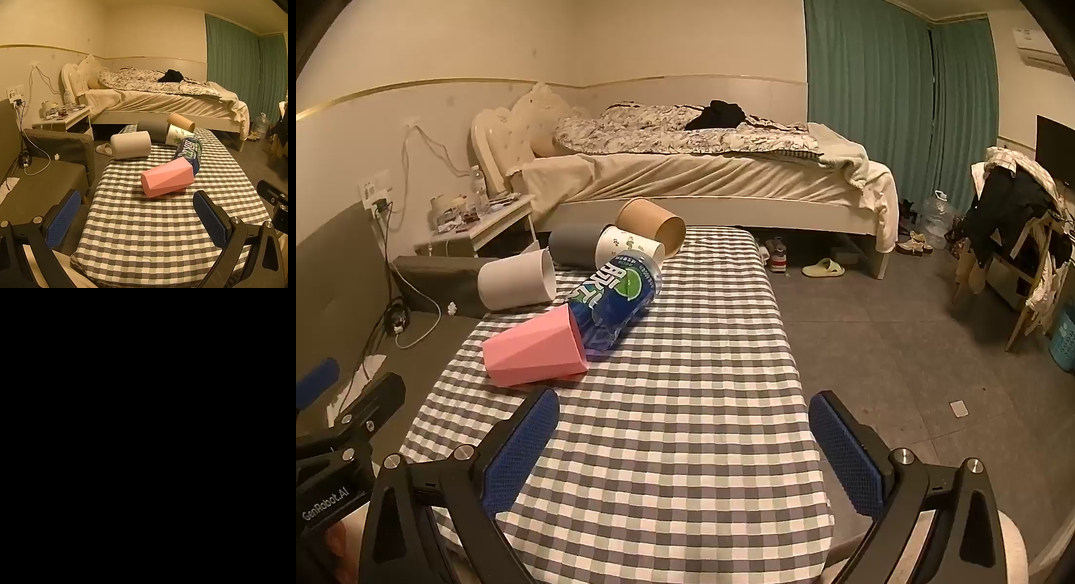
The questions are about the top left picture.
Query: Tell me the distance from the viewpoint to the white patterned cup at x=176, y=134.
Result: 0.413 m
Query: Between the brown paper cup at x=180, y=123 and the blue printed cup at x=189, y=152, which is at greater depth?
Result: the brown paper cup
Query: I need to know: is the dark sofa at x=30, y=178 nearer the camera than the bed at x=164, y=97 is?
Result: yes
Query: whether the checkered cloth table at x=141, y=233 is farther from the viewer than the spot at pixel x=210, y=88
Result: no
Query: From where the camera stands, is the pink faceted cup at x=167, y=179 or the bedside table at x=63, y=117 closer?
Result: the pink faceted cup
Query: For this image, determine the depth of the spot at pixel x=124, y=183.
Result: 0.293 m
